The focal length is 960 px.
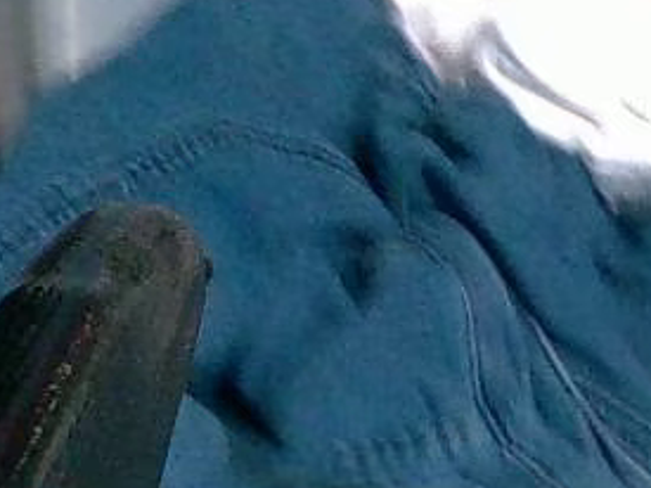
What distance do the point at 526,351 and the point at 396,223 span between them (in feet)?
0.174

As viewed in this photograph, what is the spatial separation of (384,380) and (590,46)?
18.6cm

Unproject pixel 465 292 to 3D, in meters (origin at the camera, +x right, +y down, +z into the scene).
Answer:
(0.039, 0.013, 0.266)

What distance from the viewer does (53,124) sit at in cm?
27.1

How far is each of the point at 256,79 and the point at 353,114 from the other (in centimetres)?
4.1

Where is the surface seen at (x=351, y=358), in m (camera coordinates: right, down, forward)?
(0.007, 0.028, 0.238)

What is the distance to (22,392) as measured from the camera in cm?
7.0

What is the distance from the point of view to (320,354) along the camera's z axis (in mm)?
236

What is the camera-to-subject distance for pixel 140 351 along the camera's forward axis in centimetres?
8.5

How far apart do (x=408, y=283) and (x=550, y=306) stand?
53mm

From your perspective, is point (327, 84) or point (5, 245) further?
point (327, 84)

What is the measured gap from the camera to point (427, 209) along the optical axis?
29.7 cm

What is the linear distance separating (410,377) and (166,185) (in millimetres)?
79

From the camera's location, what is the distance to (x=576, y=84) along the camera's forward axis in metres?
0.344

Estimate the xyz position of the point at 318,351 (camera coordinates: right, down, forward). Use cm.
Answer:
(-0.1, 2.6, 23.6)

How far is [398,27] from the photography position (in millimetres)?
374

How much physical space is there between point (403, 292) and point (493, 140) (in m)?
0.085

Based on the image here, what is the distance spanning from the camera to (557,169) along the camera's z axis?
1.047 feet

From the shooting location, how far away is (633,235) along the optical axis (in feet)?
1.042
